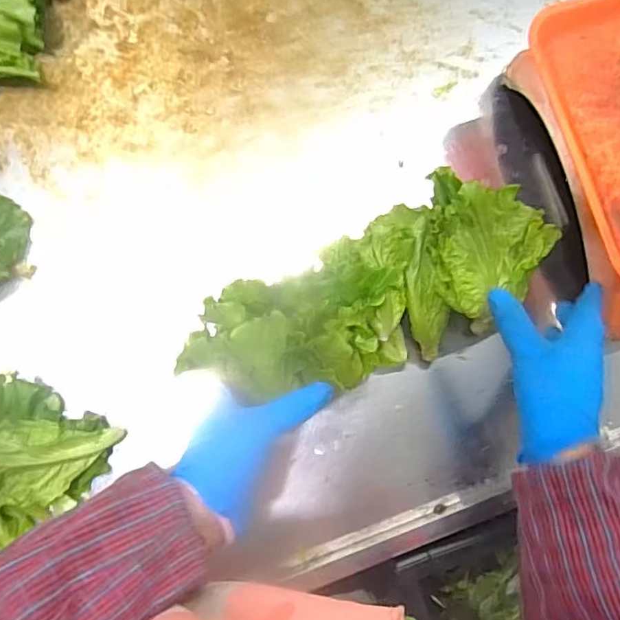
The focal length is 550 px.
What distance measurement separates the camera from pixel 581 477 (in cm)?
34.0

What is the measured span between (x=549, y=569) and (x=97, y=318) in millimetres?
454

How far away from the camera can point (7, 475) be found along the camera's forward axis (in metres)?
0.453

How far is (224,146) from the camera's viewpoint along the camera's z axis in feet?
1.762

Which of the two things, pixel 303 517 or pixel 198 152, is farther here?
pixel 303 517

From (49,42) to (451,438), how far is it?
0.582 metres

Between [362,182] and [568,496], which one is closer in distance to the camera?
[568,496]

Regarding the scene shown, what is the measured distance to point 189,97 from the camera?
1.778 feet

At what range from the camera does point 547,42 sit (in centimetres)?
43.3

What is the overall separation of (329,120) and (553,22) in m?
0.208

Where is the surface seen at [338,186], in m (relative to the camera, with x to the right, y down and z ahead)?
(0.028, -0.118, 0.536)

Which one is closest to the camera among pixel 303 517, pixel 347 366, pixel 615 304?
pixel 347 366

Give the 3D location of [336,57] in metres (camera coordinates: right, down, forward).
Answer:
(0.027, -0.246, 0.551)

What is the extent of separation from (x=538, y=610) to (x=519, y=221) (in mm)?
297

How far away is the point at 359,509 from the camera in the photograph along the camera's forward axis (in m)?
0.652

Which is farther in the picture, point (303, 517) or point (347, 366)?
point (303, 517)

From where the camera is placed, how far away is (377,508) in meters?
0.651

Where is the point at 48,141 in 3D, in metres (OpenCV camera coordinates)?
(-0.238, -0.153, 0.531)

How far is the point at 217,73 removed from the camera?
0.546m

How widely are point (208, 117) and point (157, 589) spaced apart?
16.21 inches

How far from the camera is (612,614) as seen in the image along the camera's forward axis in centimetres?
31.0

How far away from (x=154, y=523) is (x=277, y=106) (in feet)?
1.294

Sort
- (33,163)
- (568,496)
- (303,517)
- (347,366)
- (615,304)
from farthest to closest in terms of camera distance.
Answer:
1. (303,517)
2. (33,163)
3. (615,304)
4. (347,366)
5. (568,496)
